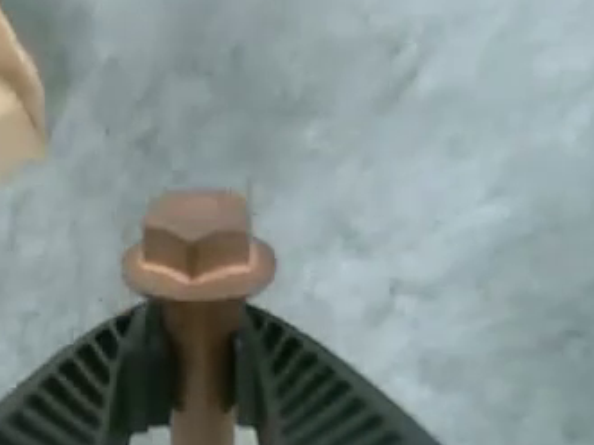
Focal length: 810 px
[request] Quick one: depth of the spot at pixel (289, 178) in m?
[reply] 0.292 m
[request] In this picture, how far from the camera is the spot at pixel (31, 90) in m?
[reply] 0.215 m
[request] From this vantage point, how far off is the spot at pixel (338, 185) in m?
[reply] 0.296 m
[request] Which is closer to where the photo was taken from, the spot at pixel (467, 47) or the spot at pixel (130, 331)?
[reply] The spot at pixel (130, 331)
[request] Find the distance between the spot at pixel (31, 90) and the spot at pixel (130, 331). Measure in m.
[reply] 0.119 m
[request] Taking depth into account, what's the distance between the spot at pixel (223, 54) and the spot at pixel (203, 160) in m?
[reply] 0.040 m
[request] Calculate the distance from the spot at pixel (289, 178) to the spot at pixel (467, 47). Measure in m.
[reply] 0.087 m
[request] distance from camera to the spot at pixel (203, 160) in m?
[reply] 0.286 m
